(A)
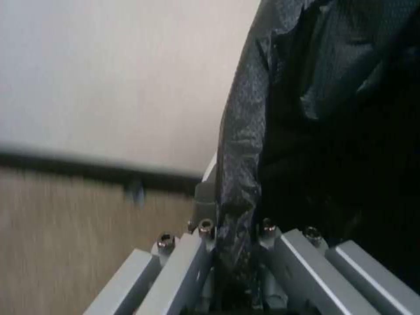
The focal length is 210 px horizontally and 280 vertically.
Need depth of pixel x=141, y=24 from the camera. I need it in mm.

around 315 millimeters

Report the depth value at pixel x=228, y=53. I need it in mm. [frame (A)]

around 332 millimeters

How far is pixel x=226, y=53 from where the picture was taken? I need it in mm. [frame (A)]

around 333 millimeters

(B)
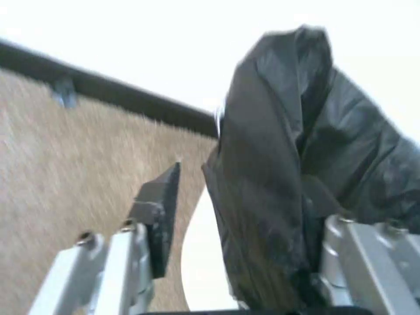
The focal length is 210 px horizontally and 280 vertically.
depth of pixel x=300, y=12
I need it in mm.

around 327 millimeters

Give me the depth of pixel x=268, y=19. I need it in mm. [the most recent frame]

around 336 millimeters

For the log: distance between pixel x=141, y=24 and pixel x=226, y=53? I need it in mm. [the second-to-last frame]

around 131 millimeters

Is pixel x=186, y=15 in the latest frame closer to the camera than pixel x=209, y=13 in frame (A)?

no

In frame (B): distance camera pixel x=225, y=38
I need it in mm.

around 358 millimeters

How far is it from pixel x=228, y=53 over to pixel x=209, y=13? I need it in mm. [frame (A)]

around 54 millimeters

